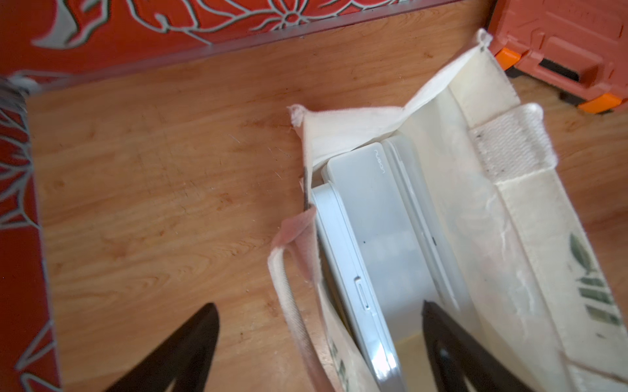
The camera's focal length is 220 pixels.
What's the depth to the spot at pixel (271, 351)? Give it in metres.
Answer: 0.345
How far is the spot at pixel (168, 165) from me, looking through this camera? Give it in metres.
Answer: 0.369
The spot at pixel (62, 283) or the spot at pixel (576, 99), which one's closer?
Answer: spot at pixel (62, 283)
